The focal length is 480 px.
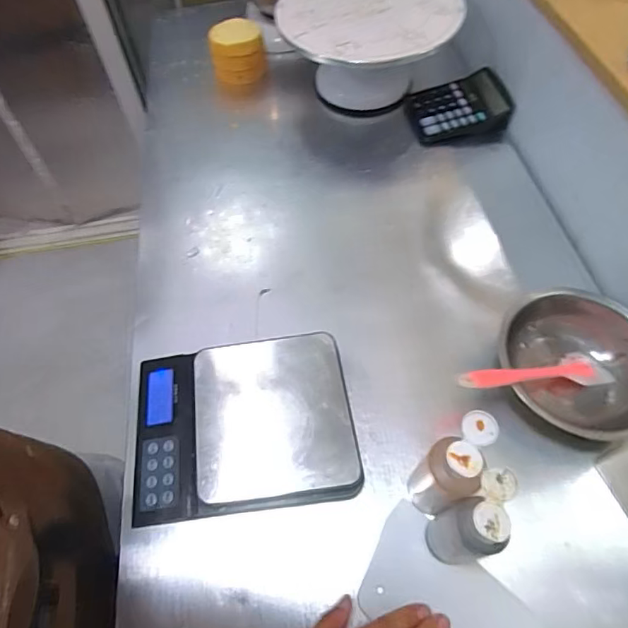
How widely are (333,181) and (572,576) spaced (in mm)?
558

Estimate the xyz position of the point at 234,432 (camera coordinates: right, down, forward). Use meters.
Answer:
(-0.087, 0.122, 0.516)

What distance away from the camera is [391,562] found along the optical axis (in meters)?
0.50

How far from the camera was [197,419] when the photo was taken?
525 mm

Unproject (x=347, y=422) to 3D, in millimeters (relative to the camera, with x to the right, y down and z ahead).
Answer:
(32, 110, 525)

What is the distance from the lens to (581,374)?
56.4cm

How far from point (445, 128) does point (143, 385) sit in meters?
0.60

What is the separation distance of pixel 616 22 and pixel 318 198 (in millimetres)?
421

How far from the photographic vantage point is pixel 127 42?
3.720 feet

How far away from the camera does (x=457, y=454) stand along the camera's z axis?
1.343 feet

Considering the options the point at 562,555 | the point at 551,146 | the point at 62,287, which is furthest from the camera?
the point at 62,287

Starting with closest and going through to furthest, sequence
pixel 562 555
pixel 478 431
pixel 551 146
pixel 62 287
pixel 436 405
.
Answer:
pixel 478 431
pixel 562 555
pixel 436 405
pixel 551 146
pixel 62 287

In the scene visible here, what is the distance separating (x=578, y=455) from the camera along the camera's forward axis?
55.4 cm

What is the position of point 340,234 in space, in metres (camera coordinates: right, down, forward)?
(0.037, -0.123, 0.724)

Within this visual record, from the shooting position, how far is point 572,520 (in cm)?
52.5

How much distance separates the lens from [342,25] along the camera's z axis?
0.70 m

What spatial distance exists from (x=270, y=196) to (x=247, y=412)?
365 mm

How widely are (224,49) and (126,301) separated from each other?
102.9cm

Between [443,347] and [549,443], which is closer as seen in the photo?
[549,443]

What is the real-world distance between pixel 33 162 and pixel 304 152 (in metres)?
1.18

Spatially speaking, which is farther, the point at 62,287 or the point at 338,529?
the point at 62,287

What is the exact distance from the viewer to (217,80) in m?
0.89

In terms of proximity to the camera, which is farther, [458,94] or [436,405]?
[458,94]
